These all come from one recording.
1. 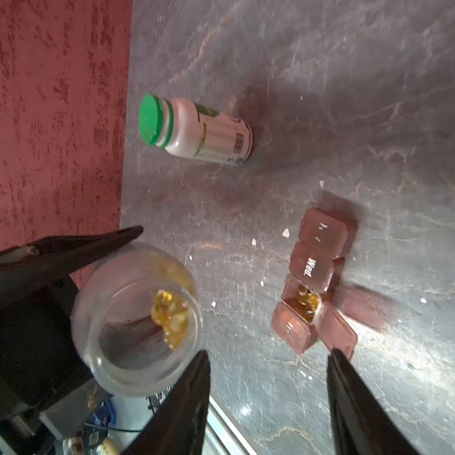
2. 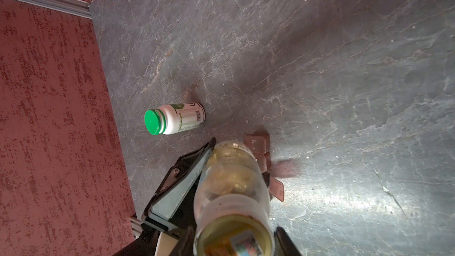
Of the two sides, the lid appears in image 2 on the left.
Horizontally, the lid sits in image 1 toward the right.
